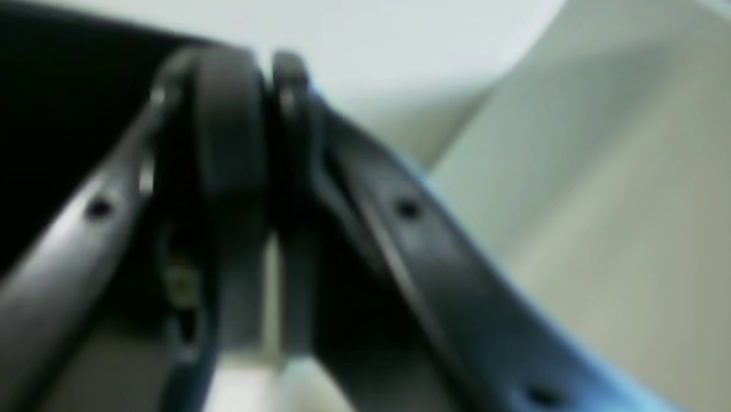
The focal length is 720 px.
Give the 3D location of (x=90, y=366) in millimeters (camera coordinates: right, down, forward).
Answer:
(-27, 16, 69)

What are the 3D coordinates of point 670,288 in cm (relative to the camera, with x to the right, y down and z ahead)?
(19.0, 5.1, 49.8)

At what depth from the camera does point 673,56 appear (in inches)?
21.98

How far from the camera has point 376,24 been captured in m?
0.57

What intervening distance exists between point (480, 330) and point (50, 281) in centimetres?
4.3

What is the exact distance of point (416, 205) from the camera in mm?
87

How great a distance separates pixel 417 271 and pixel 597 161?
20.93 inches

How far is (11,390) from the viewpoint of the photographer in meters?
0.06

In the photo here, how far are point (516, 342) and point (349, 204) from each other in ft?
0.09

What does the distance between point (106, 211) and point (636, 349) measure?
1.537 ft

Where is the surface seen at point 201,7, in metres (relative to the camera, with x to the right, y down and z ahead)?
(-0.130, -0.157, 0.548)

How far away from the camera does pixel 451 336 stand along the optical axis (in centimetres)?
6.8

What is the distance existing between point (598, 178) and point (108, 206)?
52.8 centimetres

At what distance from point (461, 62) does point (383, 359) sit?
1.760 feet

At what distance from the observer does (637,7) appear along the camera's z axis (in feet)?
1.97

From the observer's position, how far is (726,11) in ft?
1.77

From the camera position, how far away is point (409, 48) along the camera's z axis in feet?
1.91

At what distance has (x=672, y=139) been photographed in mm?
537
